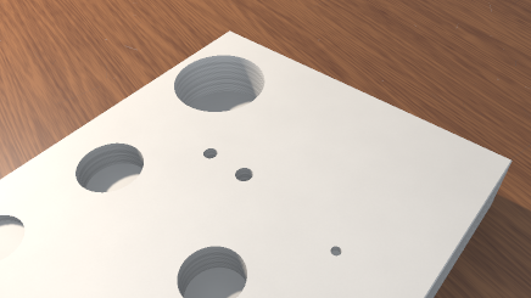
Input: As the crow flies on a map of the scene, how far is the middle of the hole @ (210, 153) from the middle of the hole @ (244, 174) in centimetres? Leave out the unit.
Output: 2.3
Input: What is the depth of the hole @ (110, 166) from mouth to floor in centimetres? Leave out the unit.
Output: 1.6
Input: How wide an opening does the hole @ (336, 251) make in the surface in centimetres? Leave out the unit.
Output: 0.5
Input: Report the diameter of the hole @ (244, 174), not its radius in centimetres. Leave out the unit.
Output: 0.9
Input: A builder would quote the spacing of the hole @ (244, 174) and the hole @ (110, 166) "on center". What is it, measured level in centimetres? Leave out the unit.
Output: 6.8
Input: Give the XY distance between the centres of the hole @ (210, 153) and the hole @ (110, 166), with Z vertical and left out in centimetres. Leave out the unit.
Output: 5.1
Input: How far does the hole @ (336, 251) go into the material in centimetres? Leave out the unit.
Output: 0.3
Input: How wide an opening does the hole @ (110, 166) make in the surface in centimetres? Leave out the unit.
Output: 3.4
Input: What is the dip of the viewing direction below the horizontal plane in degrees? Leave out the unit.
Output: 46
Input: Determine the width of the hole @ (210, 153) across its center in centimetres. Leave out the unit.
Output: 0.7
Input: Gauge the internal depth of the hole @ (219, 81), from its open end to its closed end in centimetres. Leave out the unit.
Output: 2.9
